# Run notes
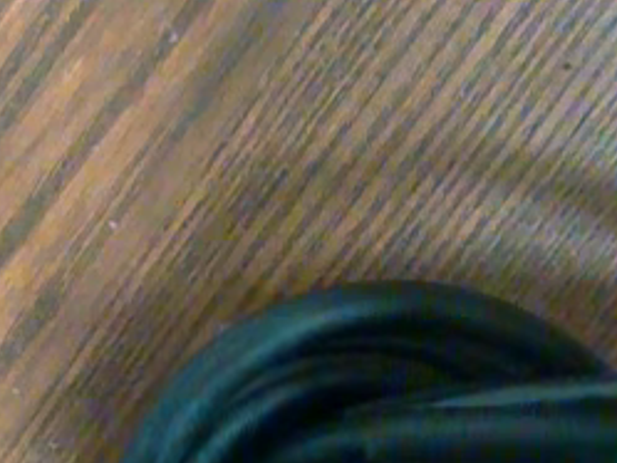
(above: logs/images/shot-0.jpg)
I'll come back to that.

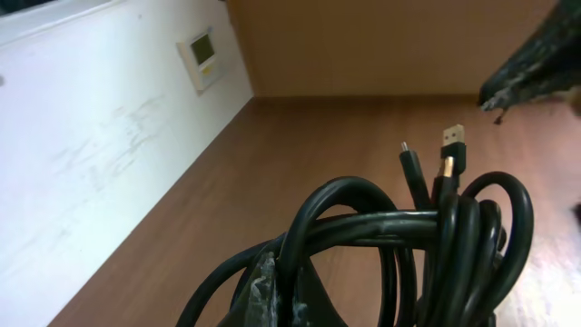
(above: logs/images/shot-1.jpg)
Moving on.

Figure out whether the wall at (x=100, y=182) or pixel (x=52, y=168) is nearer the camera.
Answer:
Pixel (x=52, y=168)
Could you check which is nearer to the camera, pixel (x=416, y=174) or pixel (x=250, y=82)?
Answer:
Pixel (x=416, y=174)
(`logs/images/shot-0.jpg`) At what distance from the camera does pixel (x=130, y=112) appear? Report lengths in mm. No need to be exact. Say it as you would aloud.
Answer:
One hundred ten millimetres
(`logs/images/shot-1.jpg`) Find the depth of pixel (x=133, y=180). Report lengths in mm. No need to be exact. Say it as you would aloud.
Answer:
Five hundred ninety-one millimetres
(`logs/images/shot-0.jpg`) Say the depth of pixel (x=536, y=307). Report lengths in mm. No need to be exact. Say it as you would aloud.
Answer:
One hundred nine millimetres
